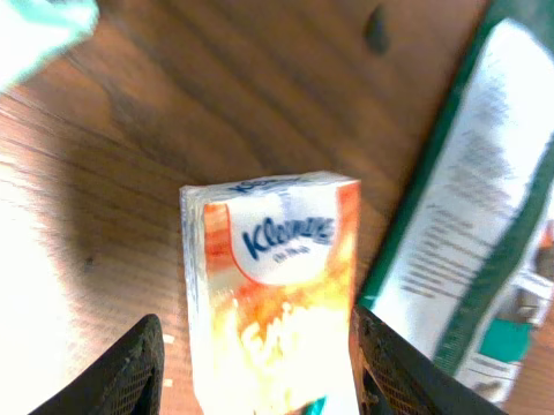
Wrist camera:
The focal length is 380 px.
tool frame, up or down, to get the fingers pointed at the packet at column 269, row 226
up

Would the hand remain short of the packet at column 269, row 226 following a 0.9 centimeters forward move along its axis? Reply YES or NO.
YES

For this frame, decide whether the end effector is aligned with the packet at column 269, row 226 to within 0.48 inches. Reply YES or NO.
NO

